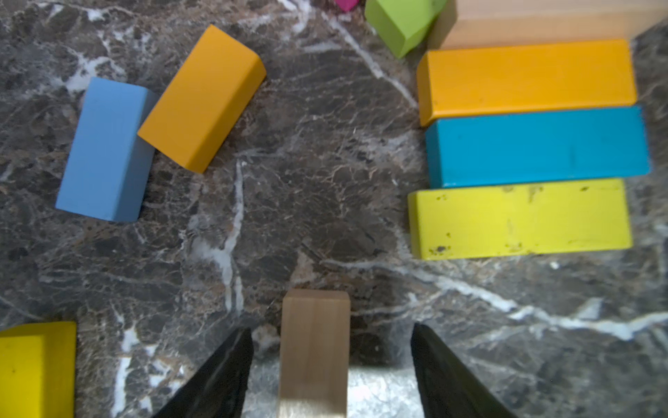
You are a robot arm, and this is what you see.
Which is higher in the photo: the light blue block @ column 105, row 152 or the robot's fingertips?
The light blue block @ column 105, row 152

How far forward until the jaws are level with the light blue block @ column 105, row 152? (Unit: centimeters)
4.4 cm

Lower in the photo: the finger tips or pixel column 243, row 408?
Pixel column 243, row 408

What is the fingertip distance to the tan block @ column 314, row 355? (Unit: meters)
0.011 m

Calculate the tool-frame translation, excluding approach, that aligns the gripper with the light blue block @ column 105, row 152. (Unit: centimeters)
Left by 10.3 cm and up by 5.9 cm

